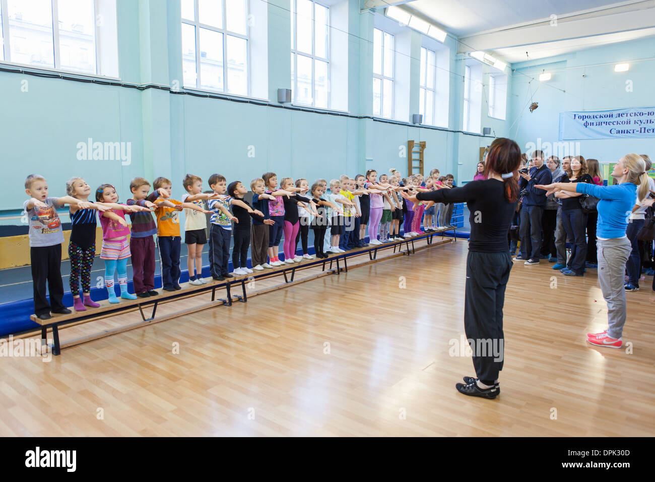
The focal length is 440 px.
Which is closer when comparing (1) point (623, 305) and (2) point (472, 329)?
(2) point (472, 329)

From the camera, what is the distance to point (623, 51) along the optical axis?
16.1 meters

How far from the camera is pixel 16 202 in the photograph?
19.6 ft

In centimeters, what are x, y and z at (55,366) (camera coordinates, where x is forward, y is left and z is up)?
(364, 225, -103)

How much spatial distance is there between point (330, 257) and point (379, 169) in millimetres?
6307

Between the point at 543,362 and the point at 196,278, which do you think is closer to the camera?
the point at 543,362

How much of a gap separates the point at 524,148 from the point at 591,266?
13768 millimetres

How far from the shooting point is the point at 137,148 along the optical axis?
714 cm

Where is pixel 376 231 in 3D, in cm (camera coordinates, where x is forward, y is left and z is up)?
(809, -89, 18)

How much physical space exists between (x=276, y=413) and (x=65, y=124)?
5.60 metres

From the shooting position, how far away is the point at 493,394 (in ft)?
10.3

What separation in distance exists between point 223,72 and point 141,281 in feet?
18.0

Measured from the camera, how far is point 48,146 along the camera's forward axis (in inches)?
244

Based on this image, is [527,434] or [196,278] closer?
[527,434]

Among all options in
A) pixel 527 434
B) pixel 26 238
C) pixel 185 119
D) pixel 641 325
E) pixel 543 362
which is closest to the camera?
pixel 527 434

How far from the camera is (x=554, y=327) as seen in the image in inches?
183

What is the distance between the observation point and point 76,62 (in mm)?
6652

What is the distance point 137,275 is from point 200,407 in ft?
6.85

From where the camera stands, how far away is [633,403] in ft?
10.2

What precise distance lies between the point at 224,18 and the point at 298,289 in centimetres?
578

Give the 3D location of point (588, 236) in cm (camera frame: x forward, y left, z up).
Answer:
(778, -460, 8)

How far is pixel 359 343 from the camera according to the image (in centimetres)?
418

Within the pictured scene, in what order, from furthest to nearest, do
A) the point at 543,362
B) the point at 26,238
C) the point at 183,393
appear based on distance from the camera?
the point at 26,238 > the point at 543,362 > the point at 183,393
